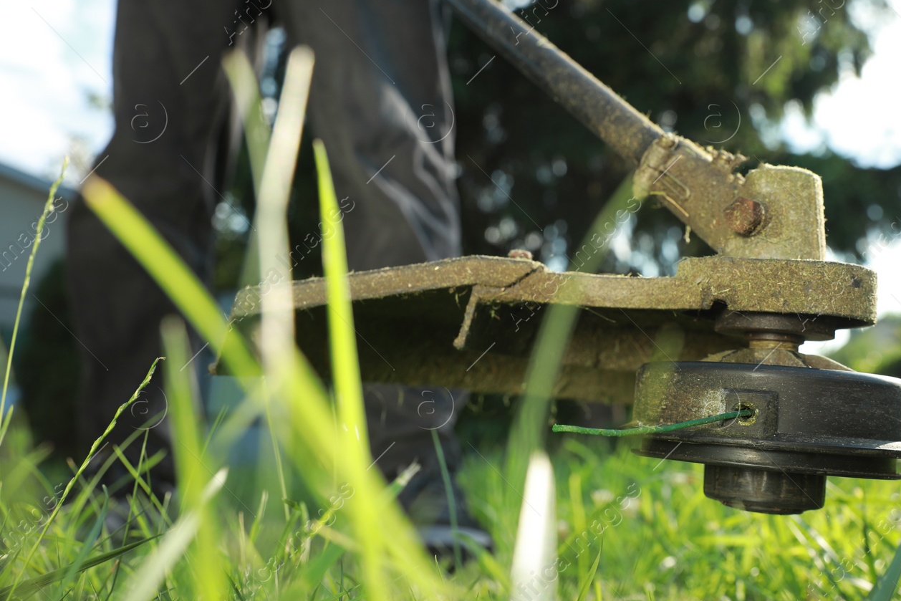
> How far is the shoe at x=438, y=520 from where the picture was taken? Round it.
Its depth is about 5 feet.
